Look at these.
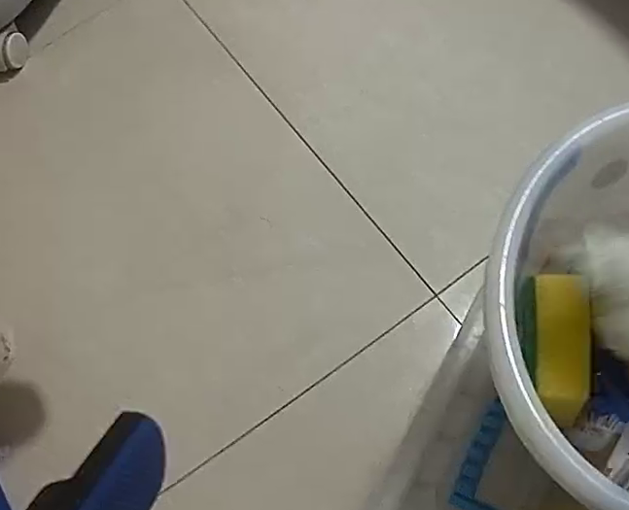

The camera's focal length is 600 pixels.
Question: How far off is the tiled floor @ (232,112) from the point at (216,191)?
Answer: roughly 9.9 cm

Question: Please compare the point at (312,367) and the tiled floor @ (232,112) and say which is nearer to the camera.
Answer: the point at (312,367)

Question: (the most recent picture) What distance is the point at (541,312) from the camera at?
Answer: roughly 25.8 cm

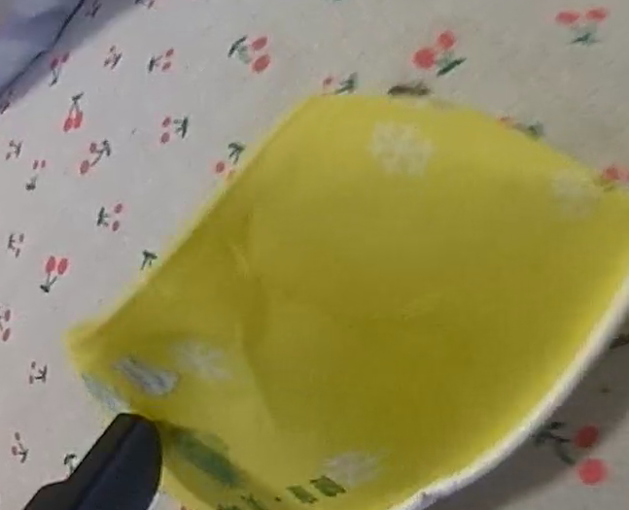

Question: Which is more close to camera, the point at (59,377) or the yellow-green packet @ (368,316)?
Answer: the yellow-green packet @ (368,316)

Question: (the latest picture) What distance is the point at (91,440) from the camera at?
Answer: roughly 19.1 cm

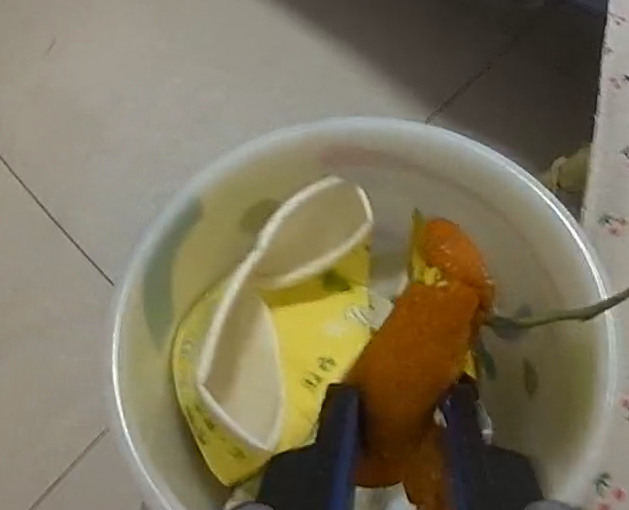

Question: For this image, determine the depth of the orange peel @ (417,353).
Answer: roughly 11.4 cm

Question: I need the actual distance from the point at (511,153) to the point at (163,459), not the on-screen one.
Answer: roughly 56.5 cm

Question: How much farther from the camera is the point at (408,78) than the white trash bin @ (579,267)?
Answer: roughly 48.4 cm

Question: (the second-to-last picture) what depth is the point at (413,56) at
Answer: roughly 16.7 cm

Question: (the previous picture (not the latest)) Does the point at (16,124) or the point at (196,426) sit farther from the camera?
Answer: the point at (16,124)

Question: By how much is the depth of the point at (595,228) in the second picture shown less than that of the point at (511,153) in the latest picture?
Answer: 55.0 cm

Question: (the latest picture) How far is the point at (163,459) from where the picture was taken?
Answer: roughly 19.6 cm

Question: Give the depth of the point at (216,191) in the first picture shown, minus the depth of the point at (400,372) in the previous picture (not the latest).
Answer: 49.7 cm

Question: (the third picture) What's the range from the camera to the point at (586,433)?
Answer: roughly 18.0 cm

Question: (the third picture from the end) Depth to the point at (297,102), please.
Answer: roughly 63.1 cm

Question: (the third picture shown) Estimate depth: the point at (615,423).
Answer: roughly 19.0 cm

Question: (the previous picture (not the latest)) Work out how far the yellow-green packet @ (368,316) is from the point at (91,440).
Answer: roughly 13.8 cm

